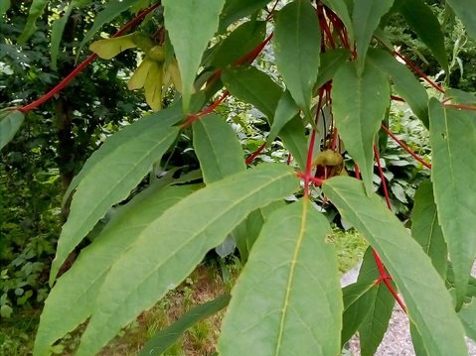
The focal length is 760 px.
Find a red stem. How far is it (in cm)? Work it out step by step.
Position in the image: (81, 65)
Opposite edges: (23, 113), (158, 4)
Size in pixels = sqrt((158 - 23)^2 + (113 - 4)^2) = 174 px
Real size: about 7.4 cm
Depth = focal length * real size / size in pixels = 760 * 7.4 / 174 = 32.3 cm
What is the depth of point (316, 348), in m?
0.213
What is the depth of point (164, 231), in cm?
23.1
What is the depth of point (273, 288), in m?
0.221
